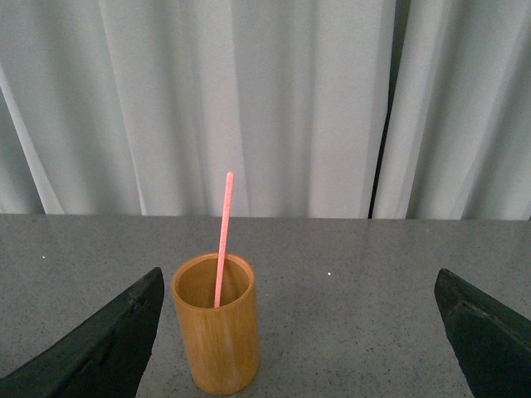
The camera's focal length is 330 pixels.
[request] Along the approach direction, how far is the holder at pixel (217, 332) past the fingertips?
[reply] 5 in.
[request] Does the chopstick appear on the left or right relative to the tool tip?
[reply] Left.
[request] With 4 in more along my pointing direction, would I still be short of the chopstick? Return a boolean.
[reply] True
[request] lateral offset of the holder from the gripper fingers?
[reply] Left by 2 in.
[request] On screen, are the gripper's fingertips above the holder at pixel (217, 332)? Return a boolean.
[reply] True.
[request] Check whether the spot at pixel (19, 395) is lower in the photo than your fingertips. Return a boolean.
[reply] True.
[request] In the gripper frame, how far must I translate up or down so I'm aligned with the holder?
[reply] Down by 7 in.
